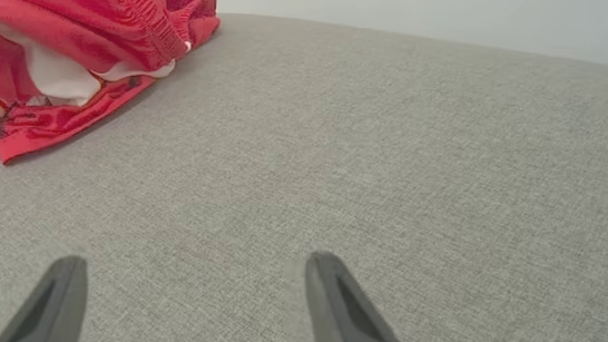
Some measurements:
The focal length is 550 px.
Relative to the camera, the spot at x=115, y=204 sits at a depth of 28.3 centimeters.
The depth of the spot at x=396, y=150 is 28.2 centimeters.
From the spot at x=150, y=174 to the spot at x=115, y=204 it is 2.8 centimeters.
The camera sees the spot at x=150, y=174 at a depth of 30.0 centimeters.
The real-world distance between the spot at x=494, y=160 and the spot at x=371, y=214 is approximately 6.4 centimeters.
From the camera's viewpoint, the closer of the spot at x=540, y=328 and the spot at x=494, y=160 is the spot at x=540, y=328.
